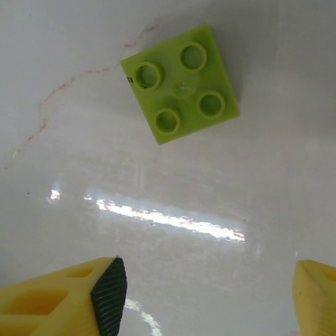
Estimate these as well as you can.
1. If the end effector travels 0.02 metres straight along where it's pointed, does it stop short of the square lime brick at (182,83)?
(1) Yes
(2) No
(1) Yes
